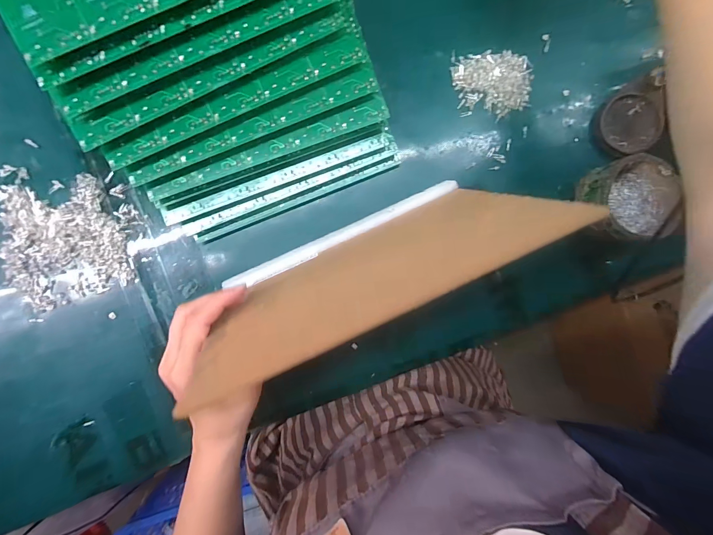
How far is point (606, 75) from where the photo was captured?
1.225 feet

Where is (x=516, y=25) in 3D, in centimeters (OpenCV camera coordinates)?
(18.1, -27.4, 37.3)

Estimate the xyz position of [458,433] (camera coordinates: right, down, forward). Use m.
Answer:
(0.075, 0.122, 0.242)

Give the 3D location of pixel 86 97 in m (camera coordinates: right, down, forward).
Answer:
(-0.199, -0.125, 0.244)

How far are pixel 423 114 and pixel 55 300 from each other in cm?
42.3

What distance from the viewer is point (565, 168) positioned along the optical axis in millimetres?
377

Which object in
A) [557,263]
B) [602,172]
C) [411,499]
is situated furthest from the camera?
[557,263]

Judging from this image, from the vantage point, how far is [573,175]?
377mm

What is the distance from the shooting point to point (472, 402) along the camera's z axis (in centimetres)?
40.8

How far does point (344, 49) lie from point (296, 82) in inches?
1.97

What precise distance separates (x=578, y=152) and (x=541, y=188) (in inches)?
2.30

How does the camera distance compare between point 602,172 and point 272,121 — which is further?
point 602,172

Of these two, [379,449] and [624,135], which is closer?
[379,449]

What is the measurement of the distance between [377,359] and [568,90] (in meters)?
0.37

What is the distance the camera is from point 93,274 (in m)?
0.33

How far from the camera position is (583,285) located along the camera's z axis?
1.311 ft

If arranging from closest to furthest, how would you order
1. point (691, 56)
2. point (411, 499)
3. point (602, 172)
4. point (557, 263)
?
1. point (411, 499)
2. point (691, 56)
3. point (602, 172)
4. point (557, 263)

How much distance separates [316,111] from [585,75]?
12.49 inches

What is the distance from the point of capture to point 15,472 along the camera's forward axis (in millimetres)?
325

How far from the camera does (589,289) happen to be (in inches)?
15.63

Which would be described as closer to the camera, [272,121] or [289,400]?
[272,121]

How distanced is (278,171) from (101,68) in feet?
0.47

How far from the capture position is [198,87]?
26.0 cm
